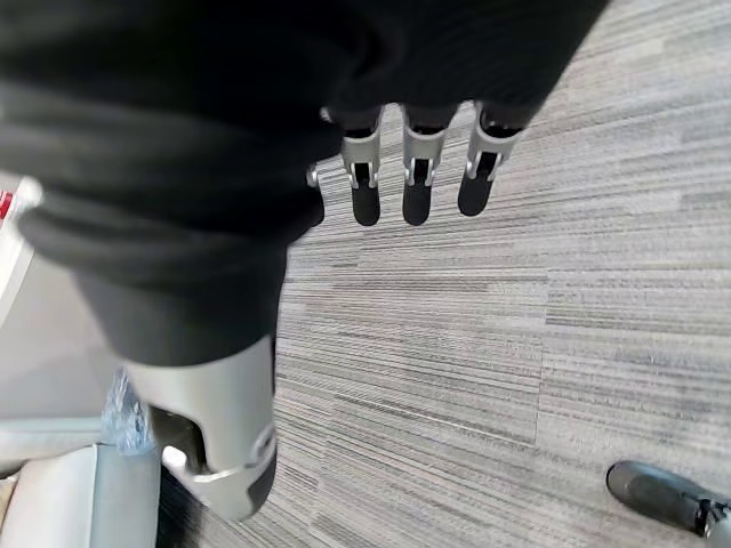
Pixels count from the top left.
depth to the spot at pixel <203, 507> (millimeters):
1003
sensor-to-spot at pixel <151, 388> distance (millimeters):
64
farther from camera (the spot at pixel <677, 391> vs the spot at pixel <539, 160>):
spot at pixel <539, 160>
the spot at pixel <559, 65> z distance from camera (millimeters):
68
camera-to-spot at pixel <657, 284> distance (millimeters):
505
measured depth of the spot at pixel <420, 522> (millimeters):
626
